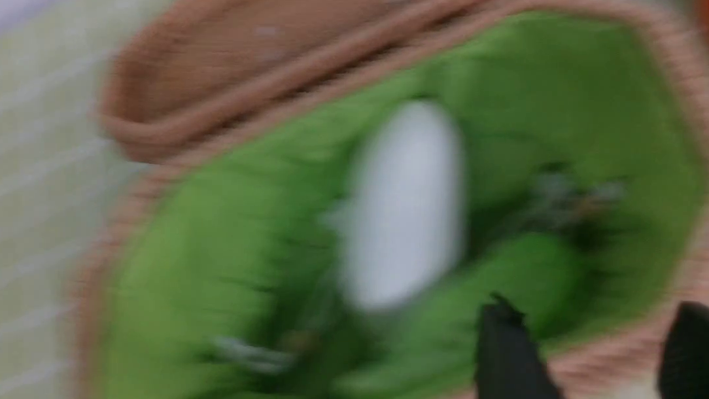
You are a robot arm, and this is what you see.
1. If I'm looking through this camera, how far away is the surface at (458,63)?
9.8 inches.
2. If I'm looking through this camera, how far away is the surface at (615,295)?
9.1 inches.
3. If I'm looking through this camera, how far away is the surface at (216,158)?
10.5 inches.
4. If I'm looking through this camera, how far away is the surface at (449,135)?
10.7 inches.
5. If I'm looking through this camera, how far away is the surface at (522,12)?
9.6 inches.
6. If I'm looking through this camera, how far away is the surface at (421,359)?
9.6 inches.
